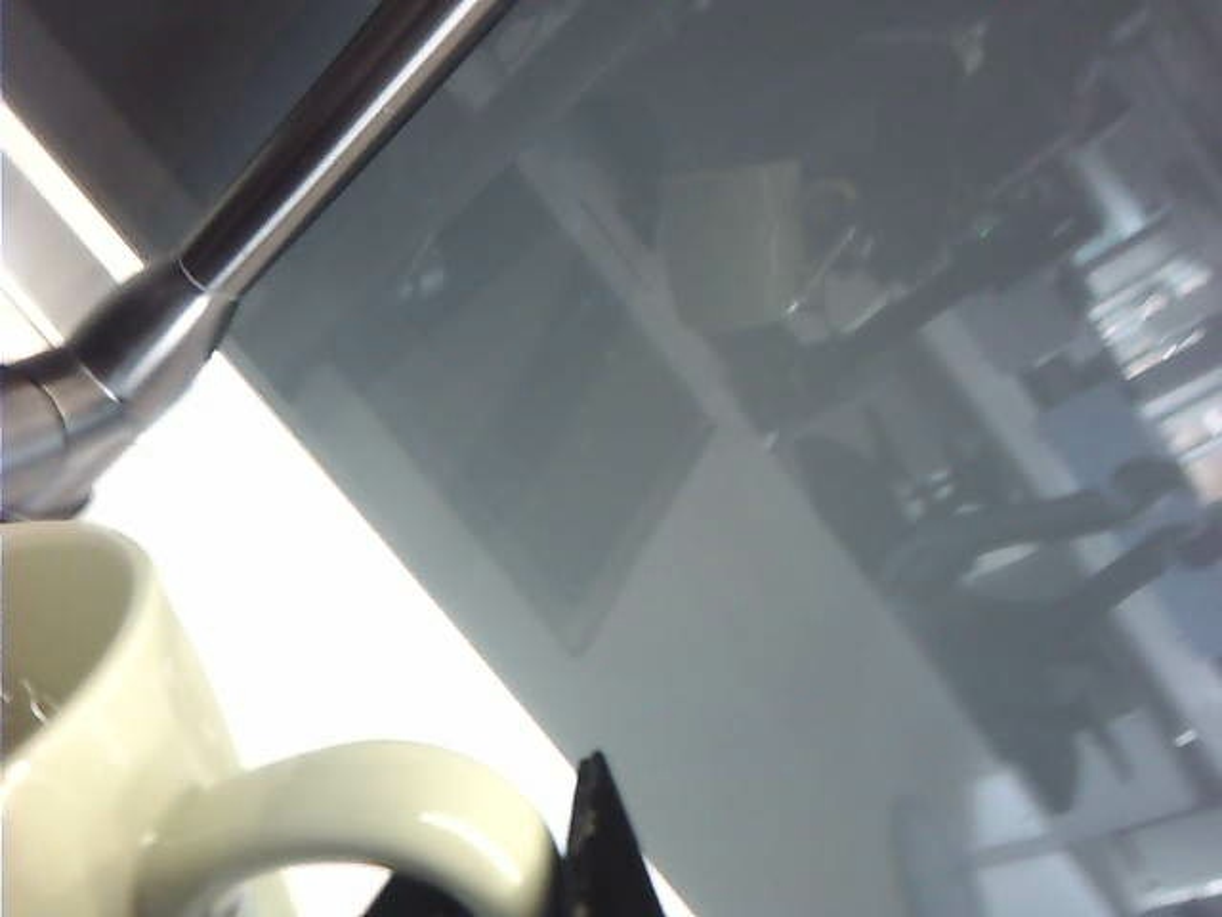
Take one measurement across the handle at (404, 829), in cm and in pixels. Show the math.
Physical size ≈ 3.7 cm
Edges: (155, 829), (547, 829)
Size in the image = 547 - 155 = 392 px
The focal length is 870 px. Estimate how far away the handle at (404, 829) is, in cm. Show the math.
Depth = focal length * physical size / size in the image = 870 * 3.7 / 392 = 8.2 cm
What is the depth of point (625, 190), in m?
0.312
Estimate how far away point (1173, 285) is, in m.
0.279
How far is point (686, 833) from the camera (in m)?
0.425
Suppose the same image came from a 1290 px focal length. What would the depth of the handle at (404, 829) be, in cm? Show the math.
Depth = focal length * physical size / size in the image = 1290 * 3.7 / 392 = 12.2 cm
